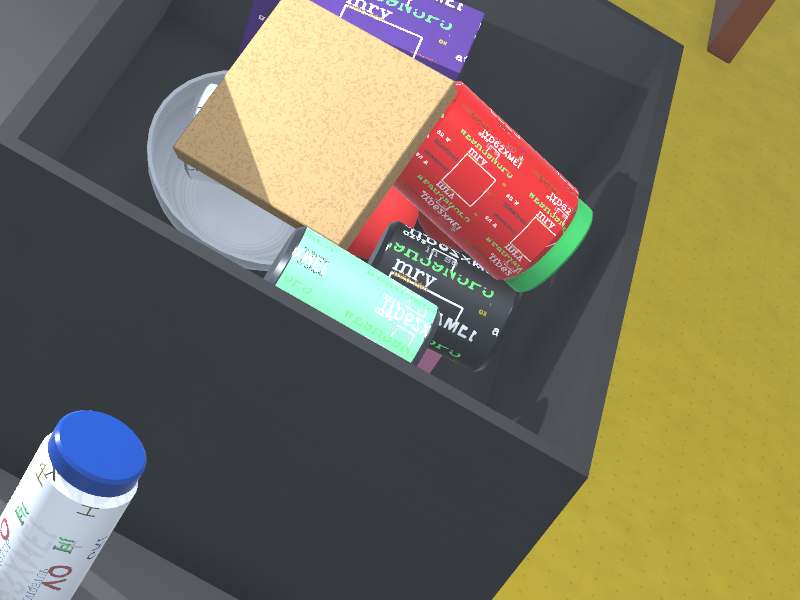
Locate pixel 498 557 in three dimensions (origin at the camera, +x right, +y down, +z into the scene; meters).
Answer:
(0.060, 0.158, 1.298)

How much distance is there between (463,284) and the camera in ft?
5.050

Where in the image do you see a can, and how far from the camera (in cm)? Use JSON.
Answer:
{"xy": [453, 290], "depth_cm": 153.6}

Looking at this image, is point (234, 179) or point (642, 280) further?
point (642, 280)

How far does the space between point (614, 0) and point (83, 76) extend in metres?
3.283

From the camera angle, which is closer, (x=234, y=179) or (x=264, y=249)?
(x=234, y=179)

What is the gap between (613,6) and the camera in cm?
173.7

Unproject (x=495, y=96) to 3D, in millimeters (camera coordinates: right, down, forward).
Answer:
(81, -172, 1794)

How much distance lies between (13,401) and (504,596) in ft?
5.760

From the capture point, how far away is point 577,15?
5.706ft

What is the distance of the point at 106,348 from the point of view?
50.20 inches

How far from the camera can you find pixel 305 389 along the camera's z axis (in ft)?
4.135

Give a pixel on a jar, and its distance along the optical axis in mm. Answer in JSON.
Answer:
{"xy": [67, 505], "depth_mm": 1200}

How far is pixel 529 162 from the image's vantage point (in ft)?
4.917

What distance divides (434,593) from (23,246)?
33.3 cm

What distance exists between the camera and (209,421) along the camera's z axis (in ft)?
4.226

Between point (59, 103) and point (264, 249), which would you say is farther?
point (264, 249)

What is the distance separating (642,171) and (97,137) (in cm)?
42.3

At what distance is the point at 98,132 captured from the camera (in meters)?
1.650
